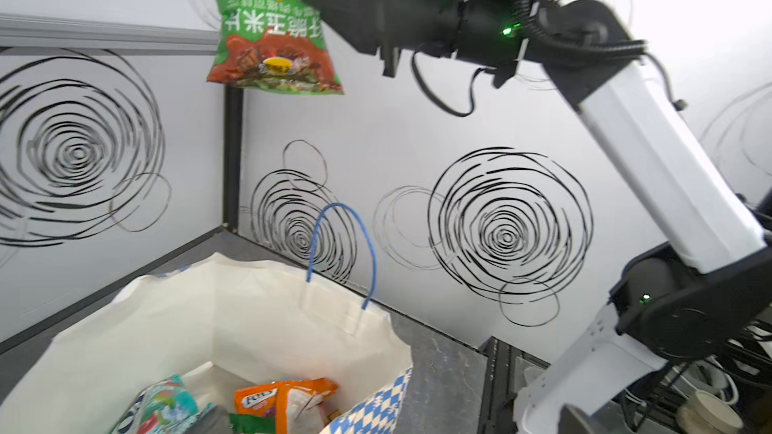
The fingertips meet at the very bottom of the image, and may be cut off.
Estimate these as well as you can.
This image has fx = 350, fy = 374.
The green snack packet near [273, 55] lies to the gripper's left.
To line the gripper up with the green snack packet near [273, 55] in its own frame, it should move 0.11 metres to the left and 0.07 metres up.
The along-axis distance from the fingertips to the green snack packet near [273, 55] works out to 0.29 metres.
